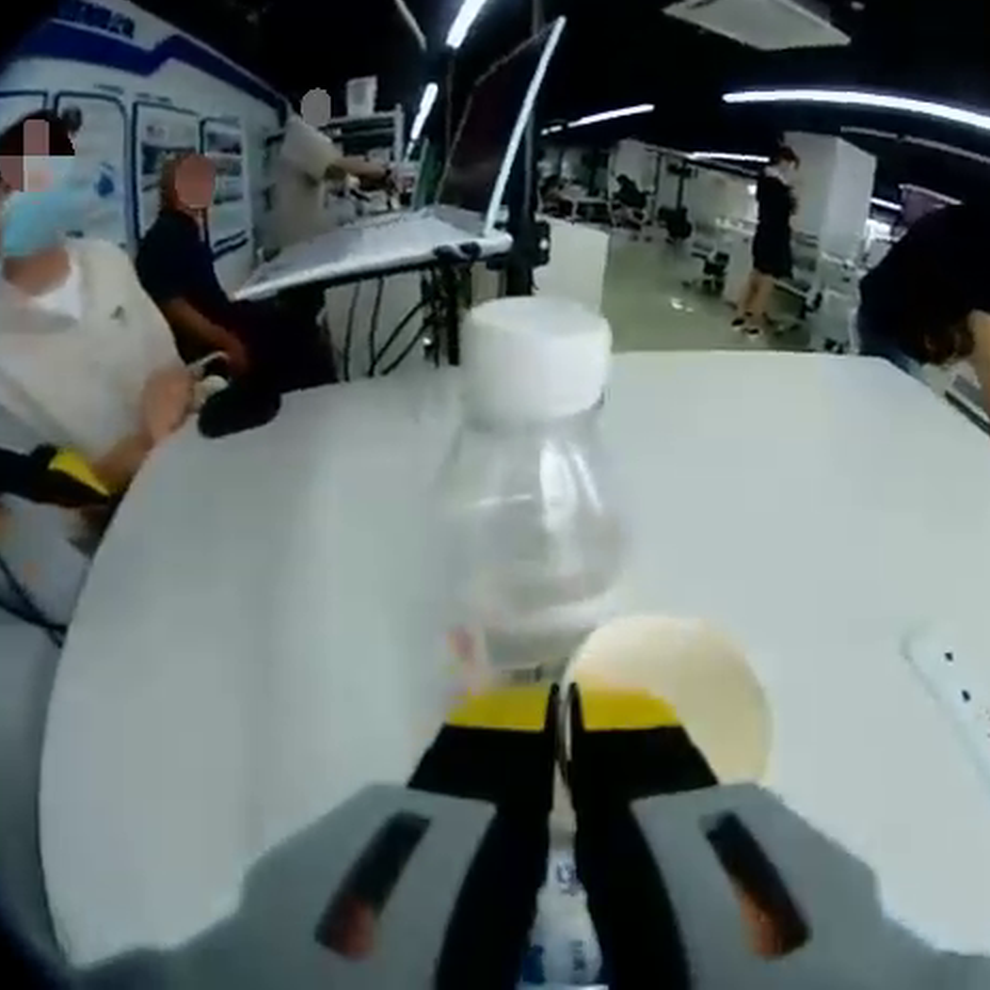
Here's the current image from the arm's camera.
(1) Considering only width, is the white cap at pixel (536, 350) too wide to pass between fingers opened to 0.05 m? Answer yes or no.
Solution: No
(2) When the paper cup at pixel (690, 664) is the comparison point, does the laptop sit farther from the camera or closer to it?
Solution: farther
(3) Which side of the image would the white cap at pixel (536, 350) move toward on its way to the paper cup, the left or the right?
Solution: right
